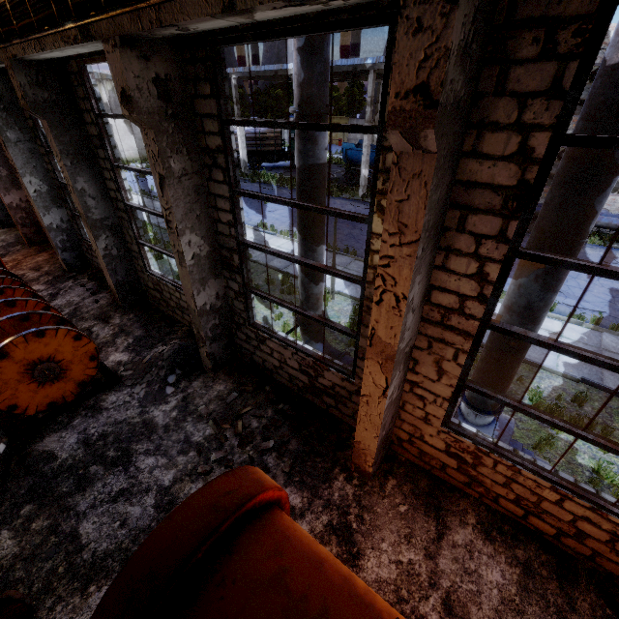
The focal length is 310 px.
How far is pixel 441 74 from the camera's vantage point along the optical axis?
2188mm

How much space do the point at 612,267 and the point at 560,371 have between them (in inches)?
272

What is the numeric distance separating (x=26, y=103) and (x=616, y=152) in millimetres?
10458

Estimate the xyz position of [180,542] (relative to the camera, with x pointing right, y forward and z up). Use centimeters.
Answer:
(-121, 290, -218)

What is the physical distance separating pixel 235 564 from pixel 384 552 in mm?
2868

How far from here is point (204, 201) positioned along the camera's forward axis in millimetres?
5953

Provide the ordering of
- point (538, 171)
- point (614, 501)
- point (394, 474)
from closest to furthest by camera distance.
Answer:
point (538, 171) < point (614, 501) < point (394, 474)

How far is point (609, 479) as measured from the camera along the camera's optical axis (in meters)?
5.98

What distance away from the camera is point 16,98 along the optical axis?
9.53 m

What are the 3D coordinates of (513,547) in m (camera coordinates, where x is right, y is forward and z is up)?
(3.06, 4.66, -3.59)

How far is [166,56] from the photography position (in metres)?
4.62

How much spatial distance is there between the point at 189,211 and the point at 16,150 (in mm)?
8916

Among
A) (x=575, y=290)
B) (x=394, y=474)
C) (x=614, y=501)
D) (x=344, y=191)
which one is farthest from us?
(x=344, y=191)

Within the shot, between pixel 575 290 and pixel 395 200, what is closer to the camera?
pixel 395 200

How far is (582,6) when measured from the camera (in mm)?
2305

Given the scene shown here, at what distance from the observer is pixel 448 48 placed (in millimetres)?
2102

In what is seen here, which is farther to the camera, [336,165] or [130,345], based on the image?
[336,165]

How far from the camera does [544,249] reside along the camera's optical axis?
13.0ft

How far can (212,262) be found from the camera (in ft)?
21.6

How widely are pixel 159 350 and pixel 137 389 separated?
44.1 inches

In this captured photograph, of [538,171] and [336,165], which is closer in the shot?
[538,171]

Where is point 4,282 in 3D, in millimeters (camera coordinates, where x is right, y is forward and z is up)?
(-7995, 8109, 697)

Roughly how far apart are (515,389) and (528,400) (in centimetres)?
40
